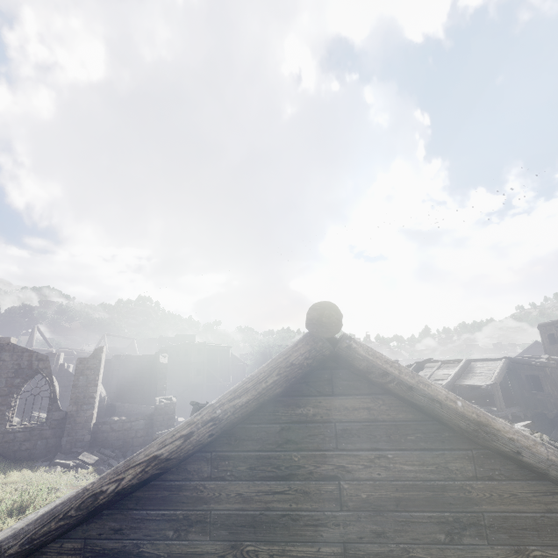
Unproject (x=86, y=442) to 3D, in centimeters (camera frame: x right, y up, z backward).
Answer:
(-1123, -965, -1632)

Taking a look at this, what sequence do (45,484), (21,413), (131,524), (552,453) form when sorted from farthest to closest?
(21,413)
(45,484)
(131,524)
(552,453)

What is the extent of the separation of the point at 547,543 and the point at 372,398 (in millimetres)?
2175

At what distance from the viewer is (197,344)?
40.5 metres

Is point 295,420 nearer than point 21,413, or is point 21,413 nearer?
point 295,420

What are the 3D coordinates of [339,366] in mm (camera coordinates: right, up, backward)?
(742, -1099, -3448)

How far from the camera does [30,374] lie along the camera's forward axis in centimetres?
1645

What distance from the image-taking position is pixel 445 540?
2.96m

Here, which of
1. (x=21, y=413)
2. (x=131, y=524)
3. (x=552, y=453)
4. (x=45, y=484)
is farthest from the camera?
(x=21, y=413)

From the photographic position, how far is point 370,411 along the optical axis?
3.30m

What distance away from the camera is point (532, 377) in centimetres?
1867

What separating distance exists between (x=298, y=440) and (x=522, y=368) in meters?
20.9

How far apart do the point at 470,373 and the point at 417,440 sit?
19.8m

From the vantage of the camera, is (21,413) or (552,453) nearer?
(552,453)

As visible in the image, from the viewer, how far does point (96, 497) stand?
10.6 ft

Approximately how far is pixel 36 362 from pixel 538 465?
2222cm

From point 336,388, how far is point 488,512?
199 centimetres

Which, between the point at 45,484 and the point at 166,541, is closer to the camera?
the point at 166,541

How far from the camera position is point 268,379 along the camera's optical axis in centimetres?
330

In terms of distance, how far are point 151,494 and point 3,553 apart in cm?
178

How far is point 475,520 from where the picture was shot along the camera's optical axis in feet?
9.75

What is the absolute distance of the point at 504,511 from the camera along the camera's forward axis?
9.74 feet

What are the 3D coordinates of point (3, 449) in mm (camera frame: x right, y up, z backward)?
(-14821, -9271, -15047)
